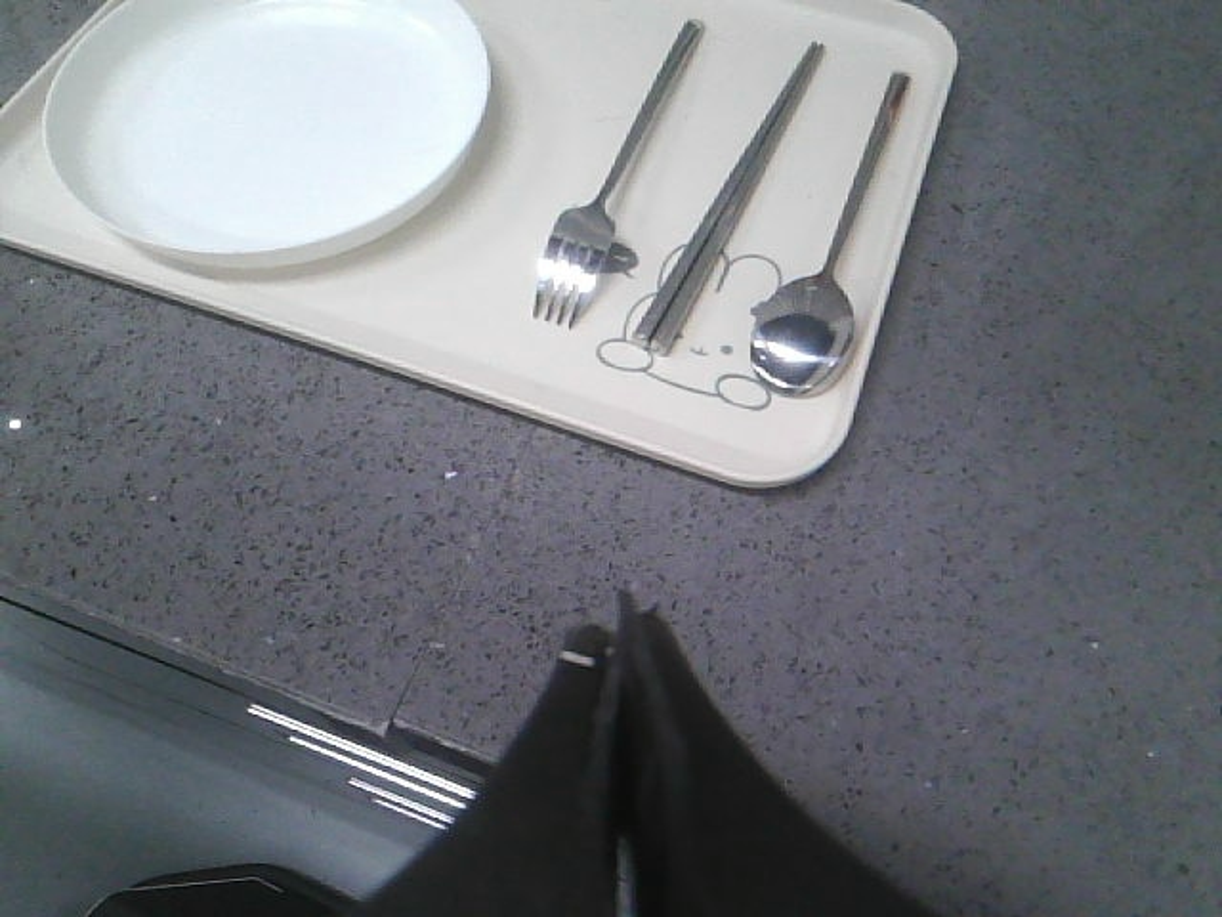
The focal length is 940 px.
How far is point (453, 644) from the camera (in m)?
0.300
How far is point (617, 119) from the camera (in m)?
0.416
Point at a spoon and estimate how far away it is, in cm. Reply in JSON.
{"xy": [804, 329], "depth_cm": 35.0}
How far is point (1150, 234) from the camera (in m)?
0.385
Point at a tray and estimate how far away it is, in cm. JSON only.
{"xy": [426, 304], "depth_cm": 36.5}
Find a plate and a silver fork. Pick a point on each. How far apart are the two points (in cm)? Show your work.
Plate: at (231, 132), depth ≈ 40.7 cm
Silver fork: at (583, 249), depth ≈ 37.6 cm
Gap across the image ≈ 16.1 cm
Depth gap = 40.7 − 37.6 = 3.1 cm
Distance = √(gap across the image² + depth gap²) = √(16.1² + 3.1²) = 16.4 cm
